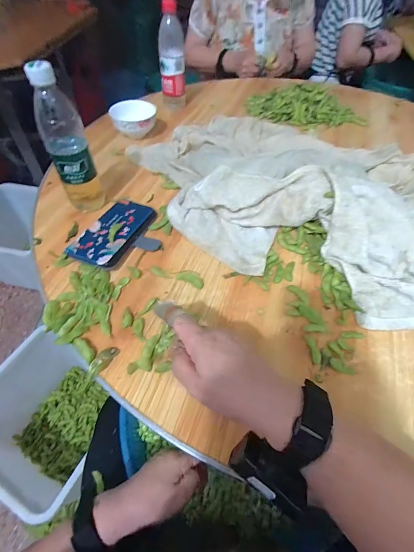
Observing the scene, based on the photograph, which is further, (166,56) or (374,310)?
(166,56)

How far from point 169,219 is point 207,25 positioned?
0.968 m

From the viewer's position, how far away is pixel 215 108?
82.8cm

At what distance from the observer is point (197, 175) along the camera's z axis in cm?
56.1

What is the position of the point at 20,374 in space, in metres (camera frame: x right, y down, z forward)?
(-0.545, 0.289, 0.824)

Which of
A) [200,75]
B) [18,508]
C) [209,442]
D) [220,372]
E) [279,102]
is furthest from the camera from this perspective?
[200,75]

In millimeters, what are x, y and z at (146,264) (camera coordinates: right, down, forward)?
(-100, -19, 466)

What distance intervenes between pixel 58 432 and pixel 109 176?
837 millimetres

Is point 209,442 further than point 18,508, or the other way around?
point 18,508

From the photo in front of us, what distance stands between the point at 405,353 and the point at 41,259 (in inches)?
22.49

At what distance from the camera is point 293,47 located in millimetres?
1086

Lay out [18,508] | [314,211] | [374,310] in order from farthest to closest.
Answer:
[18,508], [314,211], [374,310]

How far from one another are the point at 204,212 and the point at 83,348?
307 mm

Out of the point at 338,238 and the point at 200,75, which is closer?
the point at 338,238

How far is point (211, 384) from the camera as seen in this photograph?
9.66 inches

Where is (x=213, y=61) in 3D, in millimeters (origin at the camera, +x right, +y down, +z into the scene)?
(24, -848, 1116)

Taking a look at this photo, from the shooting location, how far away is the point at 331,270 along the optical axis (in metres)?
0.455

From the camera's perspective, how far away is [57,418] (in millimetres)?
943

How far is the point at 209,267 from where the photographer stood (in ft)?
1.542

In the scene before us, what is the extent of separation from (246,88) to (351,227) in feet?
2.342

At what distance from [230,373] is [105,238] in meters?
0.331

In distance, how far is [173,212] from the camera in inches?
20.54

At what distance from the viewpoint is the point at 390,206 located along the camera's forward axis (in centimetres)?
44.6
